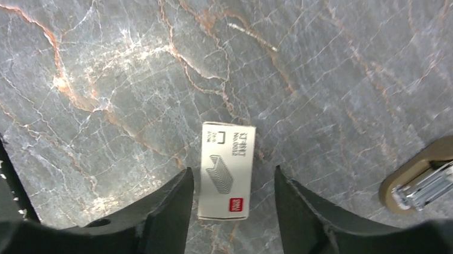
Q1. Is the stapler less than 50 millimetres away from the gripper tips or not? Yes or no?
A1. no

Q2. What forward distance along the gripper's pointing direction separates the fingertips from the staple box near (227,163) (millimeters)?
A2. 5 millimetres

